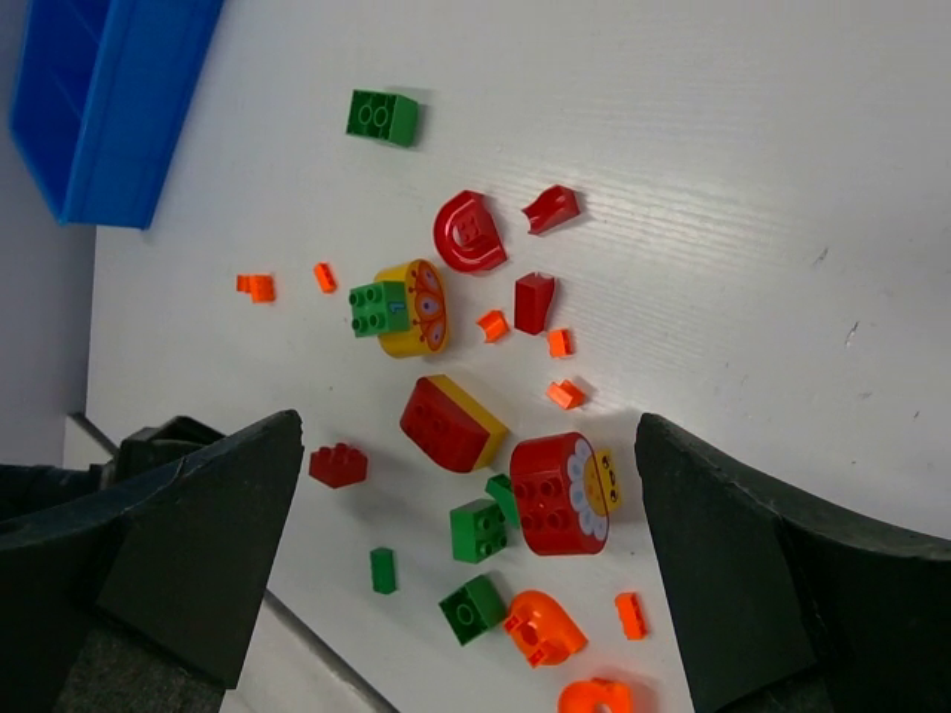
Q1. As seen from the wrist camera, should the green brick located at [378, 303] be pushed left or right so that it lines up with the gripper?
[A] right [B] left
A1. [A] right

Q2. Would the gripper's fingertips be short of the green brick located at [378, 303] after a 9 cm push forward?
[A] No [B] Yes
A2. [B] Yes

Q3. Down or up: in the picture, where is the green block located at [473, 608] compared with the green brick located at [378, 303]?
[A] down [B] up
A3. [A] down

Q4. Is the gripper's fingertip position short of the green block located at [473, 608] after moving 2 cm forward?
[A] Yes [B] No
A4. [A] Yes

